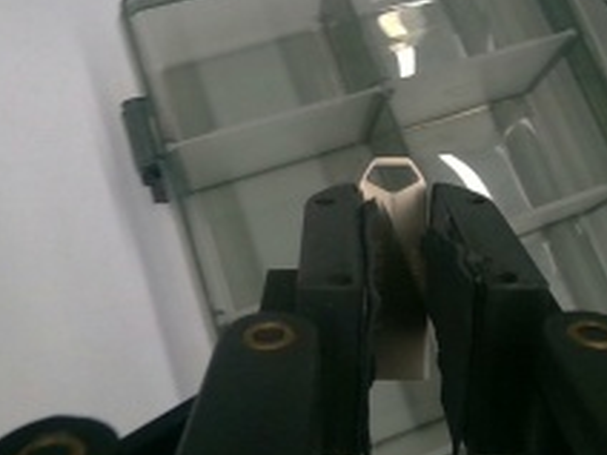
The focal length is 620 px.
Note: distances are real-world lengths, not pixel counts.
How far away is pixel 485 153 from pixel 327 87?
0.06m

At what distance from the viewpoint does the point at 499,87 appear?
0.20 meters

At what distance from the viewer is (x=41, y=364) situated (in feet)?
0.64

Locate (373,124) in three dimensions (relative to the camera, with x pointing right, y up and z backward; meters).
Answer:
(0.023, 0.034, -0.200)

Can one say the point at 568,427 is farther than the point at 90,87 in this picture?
No

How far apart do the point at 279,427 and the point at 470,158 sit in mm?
174

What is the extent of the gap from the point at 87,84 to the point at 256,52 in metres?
0.06

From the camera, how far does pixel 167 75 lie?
8.52 inches

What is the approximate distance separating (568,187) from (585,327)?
0.16 meters

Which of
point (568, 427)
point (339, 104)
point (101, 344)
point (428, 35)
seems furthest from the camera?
point (428, 35)

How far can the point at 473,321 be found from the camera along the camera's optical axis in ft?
0.25

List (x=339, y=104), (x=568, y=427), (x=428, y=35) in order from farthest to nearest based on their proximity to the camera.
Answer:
(x=428, y=35)
(x=339, y=104)
(x=568, y=427)

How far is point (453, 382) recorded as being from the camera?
0.267 feet

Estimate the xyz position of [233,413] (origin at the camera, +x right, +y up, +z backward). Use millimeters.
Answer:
(-6, -17, -59)

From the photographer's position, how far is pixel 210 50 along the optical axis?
0.22 m

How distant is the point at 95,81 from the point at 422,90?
0.367 ft

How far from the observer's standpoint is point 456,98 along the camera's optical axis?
0.667ft

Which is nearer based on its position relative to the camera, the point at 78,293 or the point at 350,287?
the point at 350,287

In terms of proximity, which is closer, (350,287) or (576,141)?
(350,287)

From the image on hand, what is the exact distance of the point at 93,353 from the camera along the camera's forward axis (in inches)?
7.71

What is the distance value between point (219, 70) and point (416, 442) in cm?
13.8

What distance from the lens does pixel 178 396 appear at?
19.4 centimetres

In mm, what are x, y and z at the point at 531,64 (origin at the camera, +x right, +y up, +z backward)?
(73, 52, -193)
